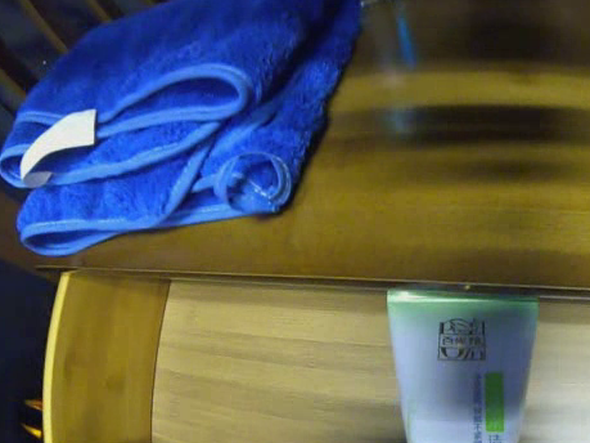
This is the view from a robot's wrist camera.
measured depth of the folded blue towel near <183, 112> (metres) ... 0.17
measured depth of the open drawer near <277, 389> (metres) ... 0.23
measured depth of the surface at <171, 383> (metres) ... 0.27
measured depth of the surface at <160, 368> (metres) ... 0.28
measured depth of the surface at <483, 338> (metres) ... 0.09
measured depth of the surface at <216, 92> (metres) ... 0.16
